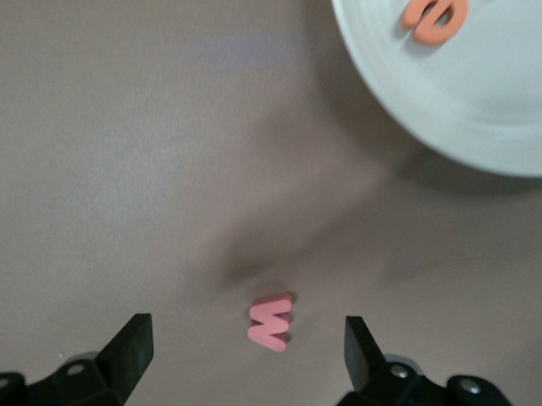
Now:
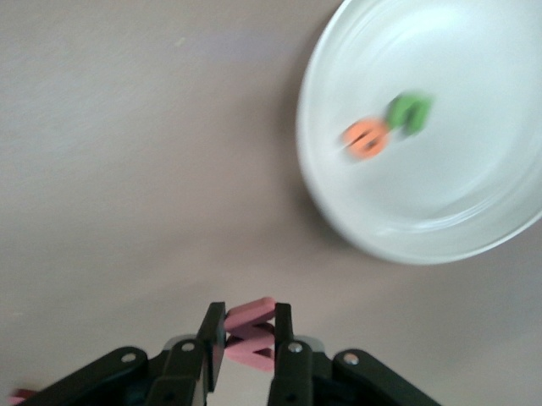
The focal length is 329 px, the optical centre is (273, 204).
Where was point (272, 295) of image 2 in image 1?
[361, 279]
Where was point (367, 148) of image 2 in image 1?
[443, 23]
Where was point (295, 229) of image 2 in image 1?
[369, 177]
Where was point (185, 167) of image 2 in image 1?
[207, 128]
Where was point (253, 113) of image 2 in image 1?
[273, 32]
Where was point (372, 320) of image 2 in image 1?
[519, 290]
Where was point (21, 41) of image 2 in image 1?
out of view
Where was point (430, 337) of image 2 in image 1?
out of view
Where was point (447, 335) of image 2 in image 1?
out of view
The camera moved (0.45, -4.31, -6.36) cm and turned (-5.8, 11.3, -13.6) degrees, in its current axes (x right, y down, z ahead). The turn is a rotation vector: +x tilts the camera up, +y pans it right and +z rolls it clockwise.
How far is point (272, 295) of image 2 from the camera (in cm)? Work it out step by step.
Same point in image 1: (361, 279)
Lens distortion: small
With the camera's turn undone = (361, 279) rotated by (5.8, -11.3, 13.6) degrees = (279, 253)
Parallax in y = 253 - 295 = -42 px
Pixels from centre = 253 - 204 = 49 px
Depth = (focal length · move down - pixels from centre · move ahead) / parallax = (329 · (-4.31) - 49 · (-6.36)) / (-42) = (-1417.99 - (-311.64)) / (-42) = -1106.35 / (-42) = 26.3 cm
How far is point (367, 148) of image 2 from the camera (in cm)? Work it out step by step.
Same point in image 1: (443, 23)
Lens distortion: small
With the camera's turn undone = (443, 23) rotated by (5.8, -11.3, 13.6) degrees = (414, 33)
Parallax in y = 33 - 148 = -115 px
Pixels from centre = 33 - 204 = -171 px
Depth = (focal length · move down - pixels from centre · move ahead) / parallax = (329 · (-4.31) - (-171) · (-6.36)) / (-115) = (-1417.99 - 1087.56) / (-115) = -2505.55 / (-115) = 21.8 cm
